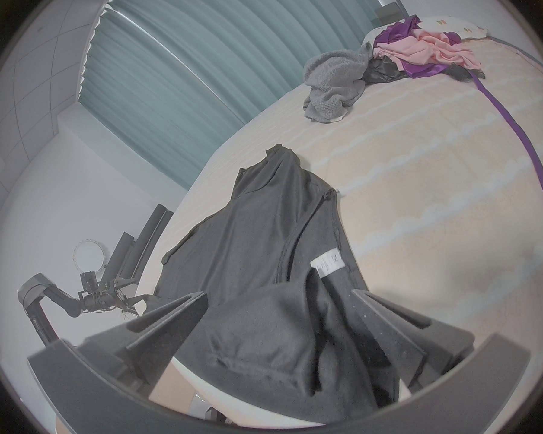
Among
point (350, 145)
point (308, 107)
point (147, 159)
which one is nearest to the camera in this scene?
point (350, 145)

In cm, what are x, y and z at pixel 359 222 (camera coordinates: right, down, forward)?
(8.8, 0.5, 14.2)

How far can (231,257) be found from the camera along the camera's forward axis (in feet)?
0.789

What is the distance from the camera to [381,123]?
0.187 meters

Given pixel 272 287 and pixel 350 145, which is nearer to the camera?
pixel 272 287

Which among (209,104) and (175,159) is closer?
(209,104)

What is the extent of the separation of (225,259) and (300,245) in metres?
0.136

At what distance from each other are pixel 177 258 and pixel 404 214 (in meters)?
0.522

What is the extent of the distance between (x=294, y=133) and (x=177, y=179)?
2.747 m

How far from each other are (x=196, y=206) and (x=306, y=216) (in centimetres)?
56.1

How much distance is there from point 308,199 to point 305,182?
2.9 cm

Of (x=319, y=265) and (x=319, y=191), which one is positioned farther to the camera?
(x=319, y=191)

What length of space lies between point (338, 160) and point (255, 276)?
0.196 metres

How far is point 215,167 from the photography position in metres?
0.854

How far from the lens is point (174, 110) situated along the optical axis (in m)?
1.467

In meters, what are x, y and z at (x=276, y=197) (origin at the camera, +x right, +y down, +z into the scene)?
(0.008, -0.030, 0.246)

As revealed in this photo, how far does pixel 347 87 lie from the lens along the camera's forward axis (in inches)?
10.47

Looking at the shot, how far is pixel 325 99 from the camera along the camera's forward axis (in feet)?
0.821

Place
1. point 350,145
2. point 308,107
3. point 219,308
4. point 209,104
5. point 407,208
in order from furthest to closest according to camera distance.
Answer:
point 209,104, point 308,107, point 350,145, point 219,308, point 407,208

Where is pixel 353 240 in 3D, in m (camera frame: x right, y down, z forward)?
(0.078, 0.022, 0.137)

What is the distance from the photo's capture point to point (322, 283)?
0.415 feet

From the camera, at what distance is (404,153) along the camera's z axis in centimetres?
13.9

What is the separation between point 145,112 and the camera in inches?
56.55
